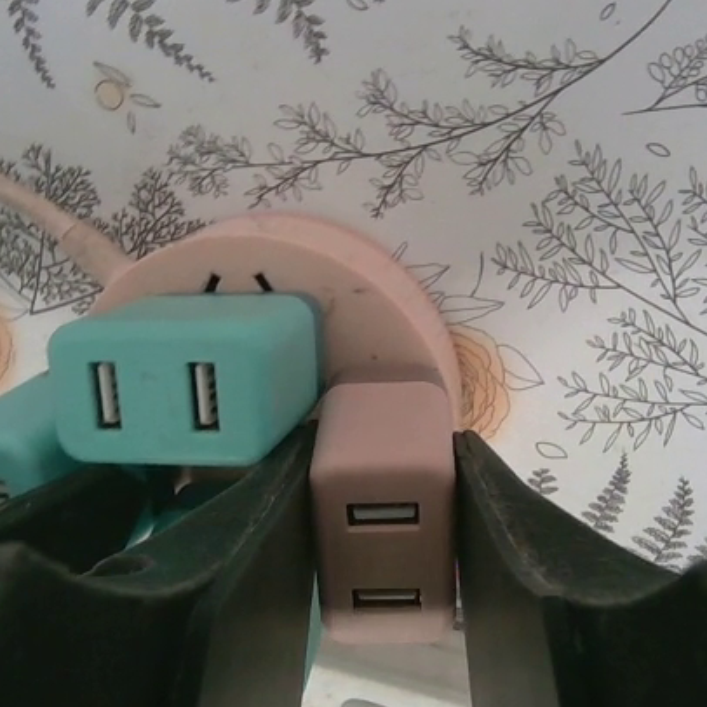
### To bring the round pink socket toward the light teal plug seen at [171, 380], should the gripper drag it rightward in the image?
no

### If I want to set a napkin beside the light teal plug on the side away from the round pink socket, which side of the light teal plug is that in the image, left or right?
left

